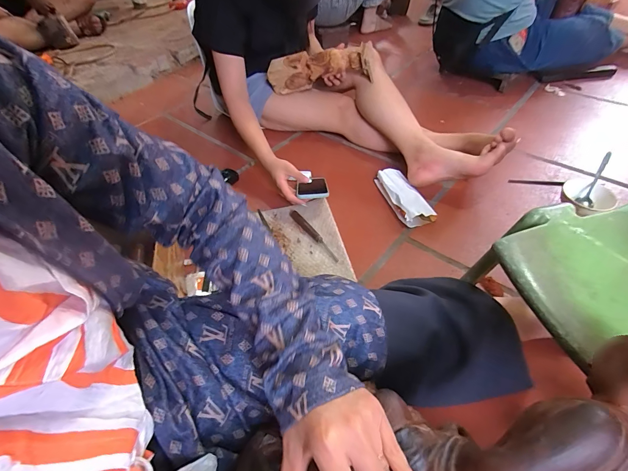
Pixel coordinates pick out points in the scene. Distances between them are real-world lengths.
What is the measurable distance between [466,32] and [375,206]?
757mm

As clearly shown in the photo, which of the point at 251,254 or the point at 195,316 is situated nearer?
the point at 251,254

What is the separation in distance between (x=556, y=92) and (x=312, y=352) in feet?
4.486

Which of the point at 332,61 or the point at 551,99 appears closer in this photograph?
the point at 332,61

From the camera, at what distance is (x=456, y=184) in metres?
0.852

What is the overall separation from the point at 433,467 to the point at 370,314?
178mm

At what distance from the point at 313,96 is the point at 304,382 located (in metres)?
0.898

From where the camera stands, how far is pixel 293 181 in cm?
89.5

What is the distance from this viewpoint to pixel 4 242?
0.579 feet

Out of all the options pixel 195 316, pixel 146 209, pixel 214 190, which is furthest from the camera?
pixel 195 316

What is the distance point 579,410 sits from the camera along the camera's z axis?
0.230 m

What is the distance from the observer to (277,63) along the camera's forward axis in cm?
94.1

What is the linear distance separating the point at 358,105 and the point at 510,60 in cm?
58.9

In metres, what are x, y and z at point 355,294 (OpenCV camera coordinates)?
(0.054, 0.077, 0.418)

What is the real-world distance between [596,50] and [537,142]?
438 mm

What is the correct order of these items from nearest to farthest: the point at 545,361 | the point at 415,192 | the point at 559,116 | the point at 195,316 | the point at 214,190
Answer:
the point at 214,190 → the point at 195,316 → the point at 545,361 → the point at 415,192 → the point at 559,116

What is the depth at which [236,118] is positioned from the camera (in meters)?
0.844

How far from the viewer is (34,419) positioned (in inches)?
8.15

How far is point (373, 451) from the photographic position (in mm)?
234

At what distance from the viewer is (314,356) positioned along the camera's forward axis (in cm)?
29.2

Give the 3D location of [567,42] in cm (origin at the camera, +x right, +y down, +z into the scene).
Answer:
(86.1, -65.7, 109.1)

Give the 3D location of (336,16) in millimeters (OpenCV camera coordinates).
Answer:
(101, -995, 1461)

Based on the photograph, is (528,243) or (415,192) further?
(415,192)
